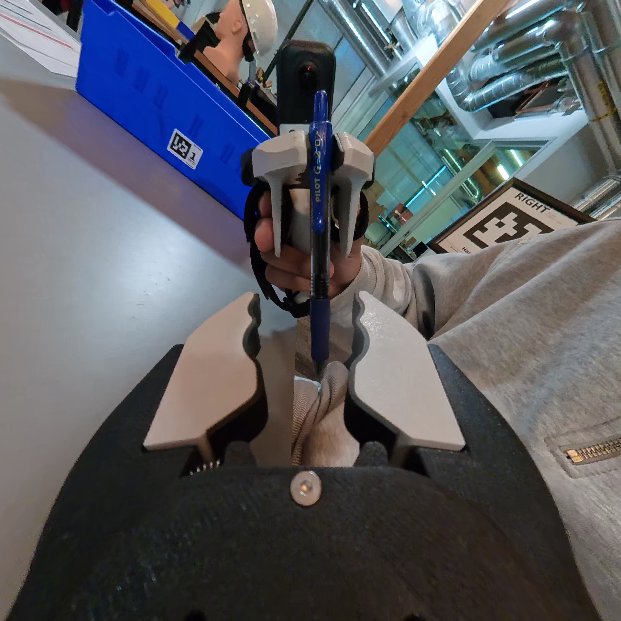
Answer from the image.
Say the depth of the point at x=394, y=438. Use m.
Maybe 0.064 meters.
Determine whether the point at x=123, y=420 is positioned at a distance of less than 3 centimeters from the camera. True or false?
false
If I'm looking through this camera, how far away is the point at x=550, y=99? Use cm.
I'd say 271.0 centimeters.
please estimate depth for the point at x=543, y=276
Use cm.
Roughly 24.7 centimeters.
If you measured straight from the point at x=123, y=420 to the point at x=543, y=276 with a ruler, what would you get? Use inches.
Straight line: 12.9 inches.
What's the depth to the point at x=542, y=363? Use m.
Close to 0.213 meters.
